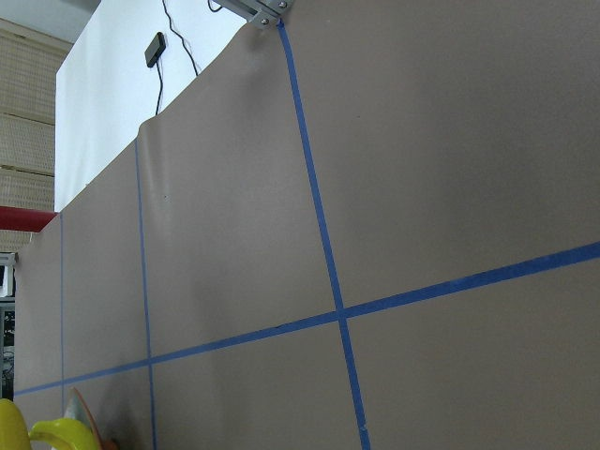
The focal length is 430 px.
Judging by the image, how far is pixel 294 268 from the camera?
479 mm

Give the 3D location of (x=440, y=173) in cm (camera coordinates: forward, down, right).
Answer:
(36.9, -4.2, 11.9)

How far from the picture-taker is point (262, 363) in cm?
50.1

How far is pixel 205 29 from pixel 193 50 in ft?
0.17

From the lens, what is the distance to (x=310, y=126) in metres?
0.48

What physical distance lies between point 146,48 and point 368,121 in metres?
0.83

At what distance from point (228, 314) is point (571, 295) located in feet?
1.27

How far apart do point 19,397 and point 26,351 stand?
13.2 centimetres

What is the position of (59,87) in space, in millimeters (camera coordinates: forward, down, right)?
(1522, -479, -850)

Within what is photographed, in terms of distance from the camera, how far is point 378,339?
0.40m

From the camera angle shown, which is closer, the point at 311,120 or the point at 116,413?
the point at 311,120

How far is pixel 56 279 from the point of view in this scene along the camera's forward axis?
3.382 feet

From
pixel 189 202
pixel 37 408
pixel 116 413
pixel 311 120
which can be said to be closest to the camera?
pixel 311 120

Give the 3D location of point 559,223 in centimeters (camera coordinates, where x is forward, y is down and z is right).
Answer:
(30.2, 0.0, 18.1)

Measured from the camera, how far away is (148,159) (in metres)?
0.75

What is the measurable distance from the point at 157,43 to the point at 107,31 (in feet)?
1.27

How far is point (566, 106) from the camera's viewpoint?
30.6cm

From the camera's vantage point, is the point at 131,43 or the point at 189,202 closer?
the point at 189,202

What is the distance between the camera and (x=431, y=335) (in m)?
0.36

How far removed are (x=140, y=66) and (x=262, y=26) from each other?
64.5 centimetres

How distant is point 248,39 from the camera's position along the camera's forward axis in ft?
1.89

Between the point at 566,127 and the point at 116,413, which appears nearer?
the point at 566,127

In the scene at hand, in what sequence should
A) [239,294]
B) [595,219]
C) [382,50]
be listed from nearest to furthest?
[595,219] → [382,50] → [239,294]
